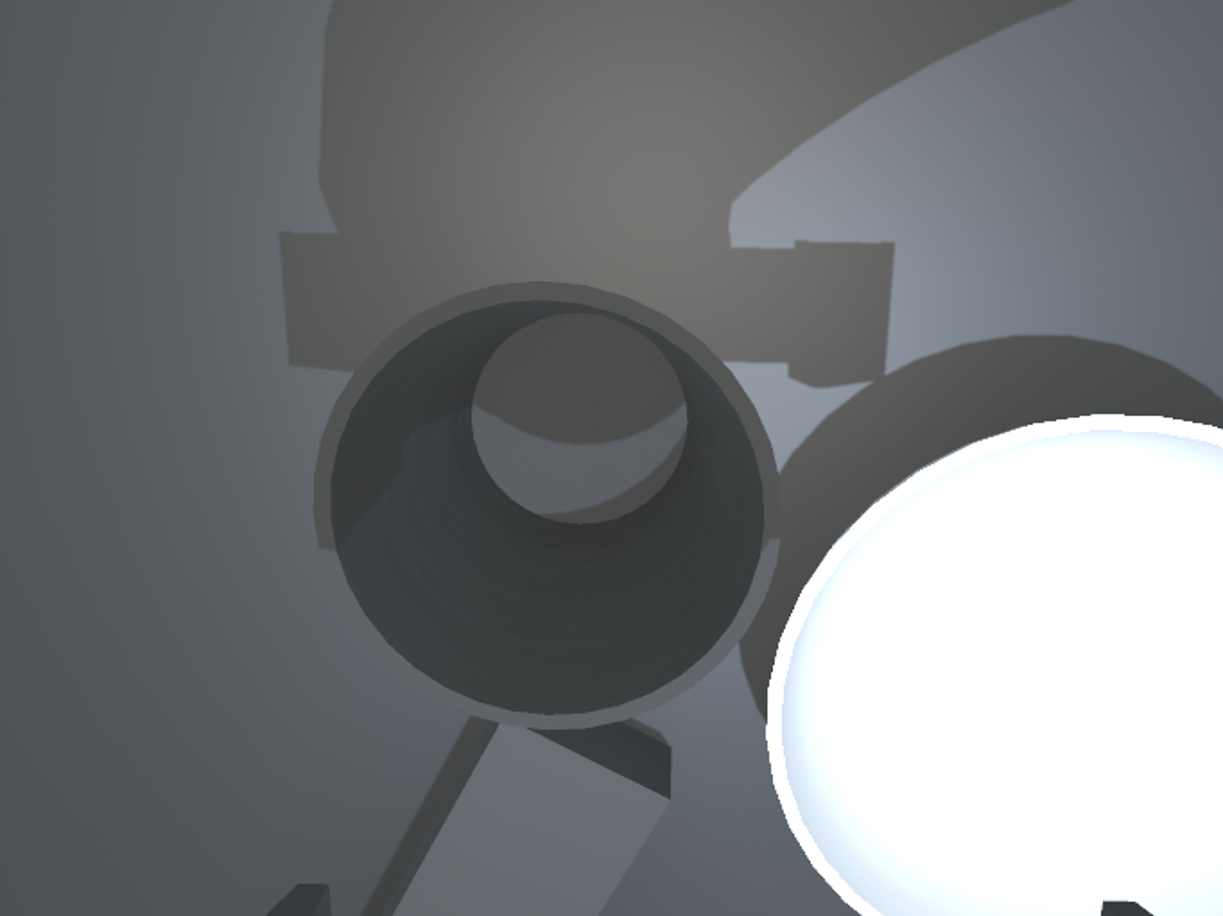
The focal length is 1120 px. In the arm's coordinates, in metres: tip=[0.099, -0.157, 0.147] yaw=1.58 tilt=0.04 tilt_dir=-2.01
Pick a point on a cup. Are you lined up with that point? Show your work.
Cup: at (547, 506)
Going straight down, the gripper lands at: (695, 594)
Gap right in the picture ≈ -0.034 m
Gap up in the picture ≈ 0.000 m
Picture right, in the arm's axes = (cos(yaw), sin(yaw)) = (cos(1.58), sin(1.58)) = (-0.009, 1.000)
Picture up, in the arm's axes = (-sin(yaw), cos(yaw)) = (-1.000, -0.009)
Move = gap right * picture right + gap up * picture up = -0.034 * (-0.009, 1.000) + 0.000 * (-1.000, -0.009) = (0.000, -0.034) m
Goal = tip + move = (0.099, -0.157) + (0.000, -0.034) = (0.099, -0.191) m
Distance to move = sqrt(0.000^2 + (-0.034)^2) = 0.034 m
Lined up (within 0.02 m)? 0.034 >= 0.02, so no
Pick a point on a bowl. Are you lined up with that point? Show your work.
Bowl: at (1028, 694)
Going straight down, the gripper lands at: (695, 594)
Gap right in the picture ≈ 0.083 m
Gap up in the picture ≈ -0.046 m
Picture right, in the arm's axes = (cos(yaw), sin(yaw)) = (cos(1.58), sin(1.58)) = (-0.009, 1.000)
Picture up, in the arm's axes = (-sin(yaw), cos(yaw)) = (-1.000, -0.009)
Move = gap right * picture right + gap up * picture up = 0.083 * (-0.009, 1.000) + (-0.046) * (-1.000, -0.009) = (0.045, 0.083) m
Goal = tip + move = (0.099, -0.157) + (0.045, 0.083) = (0.144, -0.074) m
Distance to move = sqrt(0.045^2 + 0.083^2) = 0.094 m
Lined up (within 0.02 m)? 0.094 >= 0.02, so no
